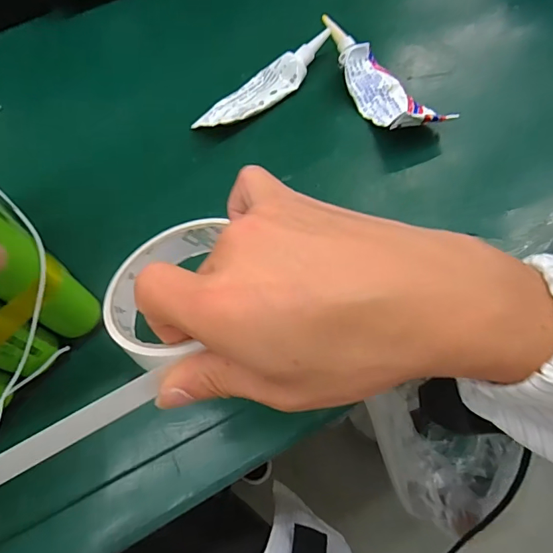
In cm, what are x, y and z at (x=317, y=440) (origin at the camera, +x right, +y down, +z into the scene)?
(8.9, 35.9, 95.1)

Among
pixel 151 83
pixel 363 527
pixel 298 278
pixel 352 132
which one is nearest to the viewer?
pixel 298 278

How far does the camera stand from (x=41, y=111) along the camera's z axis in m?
0.399

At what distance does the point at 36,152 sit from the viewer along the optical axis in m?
0.379

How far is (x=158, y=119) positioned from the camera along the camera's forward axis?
394 mm

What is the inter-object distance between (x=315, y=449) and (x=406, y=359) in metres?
0.872

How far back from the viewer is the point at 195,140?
14.57 inches

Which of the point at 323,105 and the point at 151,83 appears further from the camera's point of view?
the point at 151,83

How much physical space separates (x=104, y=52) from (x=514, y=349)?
454 millimetres

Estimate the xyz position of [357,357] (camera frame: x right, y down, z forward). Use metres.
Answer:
(0.027, 0.027, 0.145)

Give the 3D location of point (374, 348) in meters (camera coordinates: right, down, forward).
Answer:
(0.032, 0.024, 0.144)

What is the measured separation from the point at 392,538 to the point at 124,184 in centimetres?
84.4

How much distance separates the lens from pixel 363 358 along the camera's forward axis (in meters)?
0.145

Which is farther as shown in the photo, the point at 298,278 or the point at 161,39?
the point at 161,39

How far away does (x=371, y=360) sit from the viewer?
0.145 metres

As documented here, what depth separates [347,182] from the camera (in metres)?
0.344

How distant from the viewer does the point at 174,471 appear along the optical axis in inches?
10.30

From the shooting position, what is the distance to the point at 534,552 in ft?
2.600

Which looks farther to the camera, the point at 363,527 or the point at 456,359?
the point at 363,527

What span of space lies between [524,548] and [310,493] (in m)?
0.407

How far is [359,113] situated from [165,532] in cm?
40.9

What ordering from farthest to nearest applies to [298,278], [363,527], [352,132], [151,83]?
1. [363,527]
2. [151,83]
3. [352,132]
4. [298,278]

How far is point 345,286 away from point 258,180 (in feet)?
0.271
